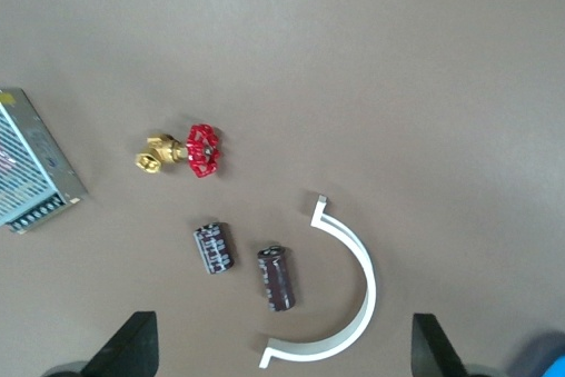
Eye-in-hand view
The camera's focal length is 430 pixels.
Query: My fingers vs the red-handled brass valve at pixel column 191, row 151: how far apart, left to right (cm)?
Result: Left by 10.0 cm
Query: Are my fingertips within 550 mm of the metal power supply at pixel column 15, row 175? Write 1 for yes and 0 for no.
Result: 1
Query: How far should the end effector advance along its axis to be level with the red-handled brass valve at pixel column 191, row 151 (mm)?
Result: 239 mm
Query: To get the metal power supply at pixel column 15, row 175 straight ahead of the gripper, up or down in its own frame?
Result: Up
